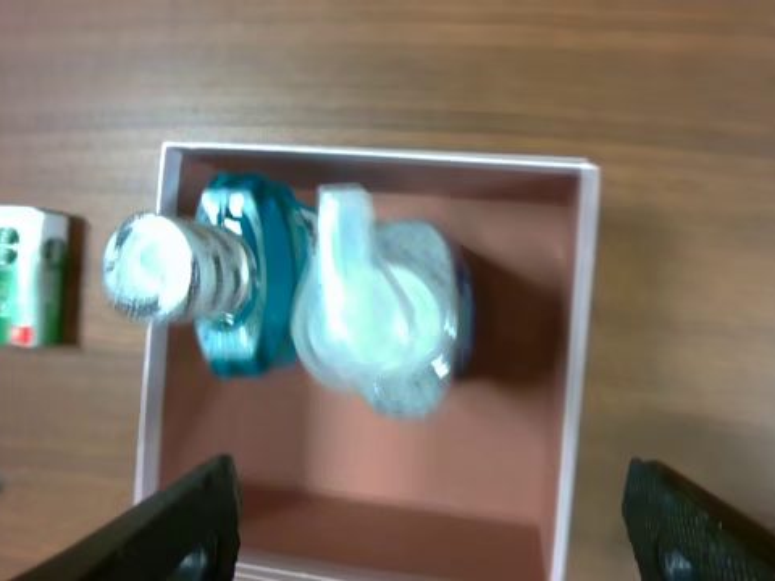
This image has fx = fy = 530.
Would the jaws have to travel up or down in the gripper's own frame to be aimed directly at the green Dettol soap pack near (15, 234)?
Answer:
down
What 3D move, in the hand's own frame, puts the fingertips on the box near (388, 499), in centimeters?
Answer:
left: 3.6; down: 17.7; forward: 16.4
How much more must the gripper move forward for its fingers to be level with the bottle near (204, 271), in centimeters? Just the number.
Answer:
6.8
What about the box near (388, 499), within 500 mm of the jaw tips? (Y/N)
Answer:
Y
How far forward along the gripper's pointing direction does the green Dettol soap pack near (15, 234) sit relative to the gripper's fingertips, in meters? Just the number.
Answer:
0.232
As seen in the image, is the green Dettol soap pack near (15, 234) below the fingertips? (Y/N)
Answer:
N
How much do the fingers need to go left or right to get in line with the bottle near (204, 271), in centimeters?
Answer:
left: 7.1
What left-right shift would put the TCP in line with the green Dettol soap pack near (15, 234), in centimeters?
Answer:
left: 26.8
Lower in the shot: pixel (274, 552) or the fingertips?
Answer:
pixel (274, 552)
